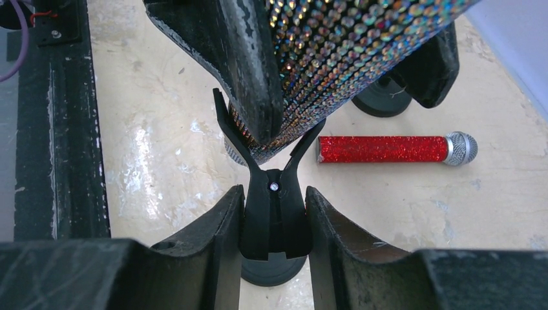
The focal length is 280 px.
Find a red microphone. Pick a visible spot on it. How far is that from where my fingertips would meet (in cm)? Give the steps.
Where the fingertips would meet: pixel (275, 208), depth: about 14.8 cm
Red microphone: pixel (452, 148), depth: about 39.3 cm
Ahead = object depth - fingertip depth = 39.3 - 14.8 = 24.5 cm
Right of the fingertips: about 24.6 cm
Down from the fingertips: about -4.0 cm
Distance = sqrt(ahead^2 + right^2 + down^2) = sqrt(24.5^2 + 24.6^2 + (-4.0)^2) = 34.9 cm
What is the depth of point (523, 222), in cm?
40.2
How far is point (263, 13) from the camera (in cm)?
7.1
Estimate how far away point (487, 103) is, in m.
0.478
